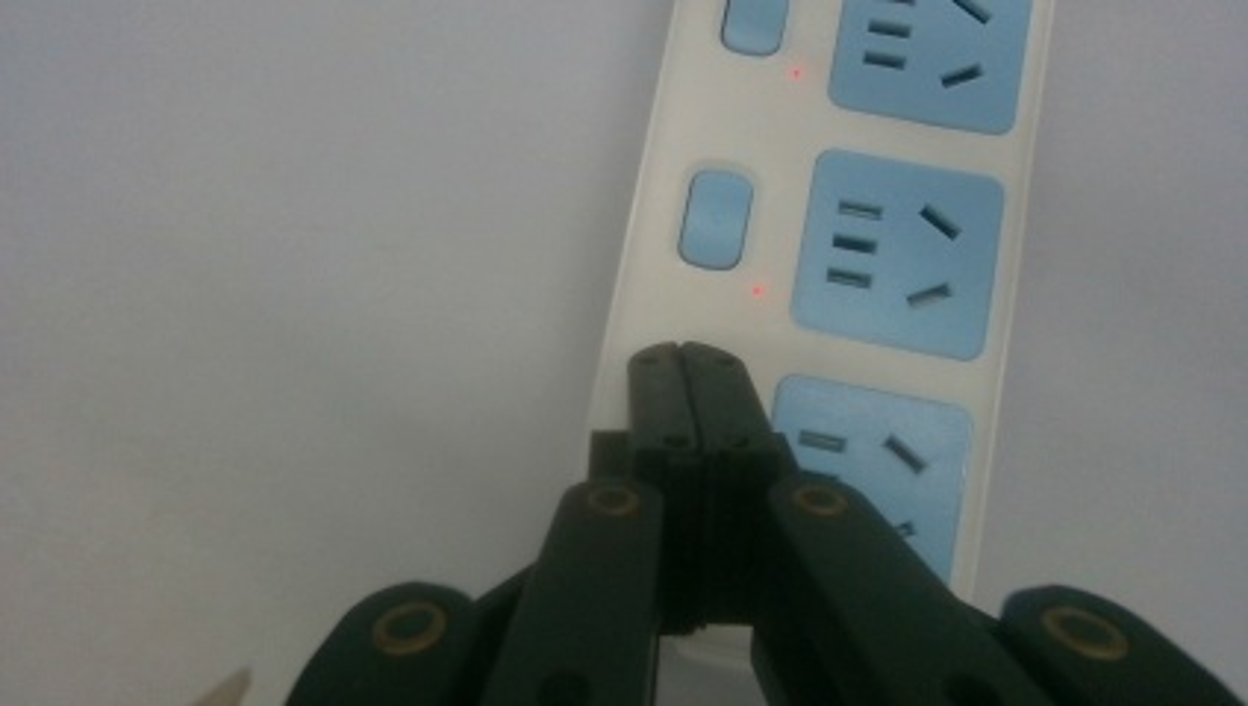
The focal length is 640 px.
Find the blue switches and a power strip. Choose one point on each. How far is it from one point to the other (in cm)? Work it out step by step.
Blue switches: at (716, 219), depth ≈ 11.9 cm
Power strip: at (884, 251), depth ≈ 11.6 cm
Offset in the image plane ≈ 3.1 cm
Depth offset = 11.9 − 11.6 = 0.3 cm
Distance = √(offset in the image plane² + depth offset²) = √(3.1² + 0.3²) = 3.1 cm
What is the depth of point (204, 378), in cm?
14.6
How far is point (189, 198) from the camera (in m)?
0.151
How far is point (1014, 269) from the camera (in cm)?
11.5
